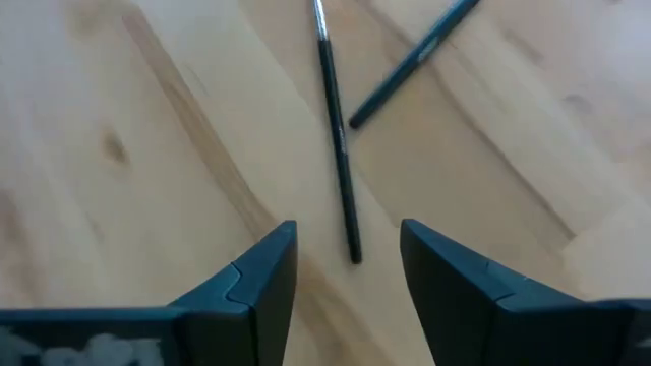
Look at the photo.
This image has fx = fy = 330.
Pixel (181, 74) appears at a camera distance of 17.3 cm.
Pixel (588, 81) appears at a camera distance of 14.3 cm.
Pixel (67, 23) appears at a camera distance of 19.0 cm.
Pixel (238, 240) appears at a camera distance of 15.3 cm.
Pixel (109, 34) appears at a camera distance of 18.4 cm.
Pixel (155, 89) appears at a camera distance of 17.4 cm.
